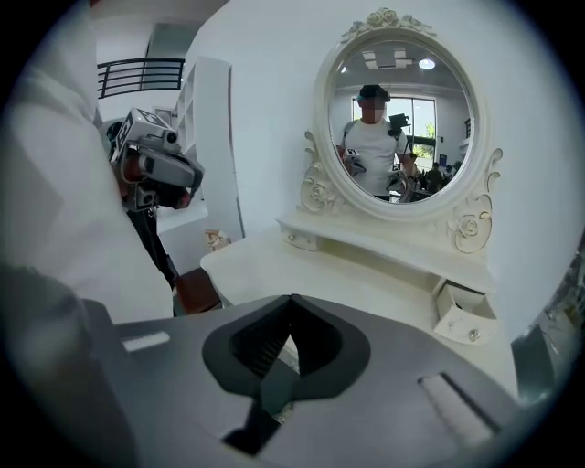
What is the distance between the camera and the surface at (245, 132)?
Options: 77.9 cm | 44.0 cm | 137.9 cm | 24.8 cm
77.9 cm
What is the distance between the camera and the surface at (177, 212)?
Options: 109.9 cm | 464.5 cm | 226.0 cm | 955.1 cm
109.9 cm
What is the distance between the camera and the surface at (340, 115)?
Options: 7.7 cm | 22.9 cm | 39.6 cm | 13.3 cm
39.6 cm
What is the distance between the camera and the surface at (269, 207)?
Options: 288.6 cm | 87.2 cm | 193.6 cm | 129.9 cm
87.2 cm
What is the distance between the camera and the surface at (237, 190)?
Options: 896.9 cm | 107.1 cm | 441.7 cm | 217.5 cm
107.1 cm
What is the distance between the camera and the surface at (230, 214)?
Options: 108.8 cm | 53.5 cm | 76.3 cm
108.8 cm
